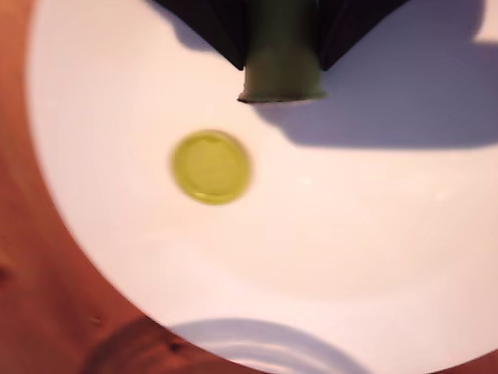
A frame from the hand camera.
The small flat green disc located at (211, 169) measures 0.032 m across.
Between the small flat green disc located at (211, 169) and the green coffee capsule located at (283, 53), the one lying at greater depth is the small flat green disc.
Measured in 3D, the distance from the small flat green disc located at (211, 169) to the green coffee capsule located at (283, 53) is 0.067 m.
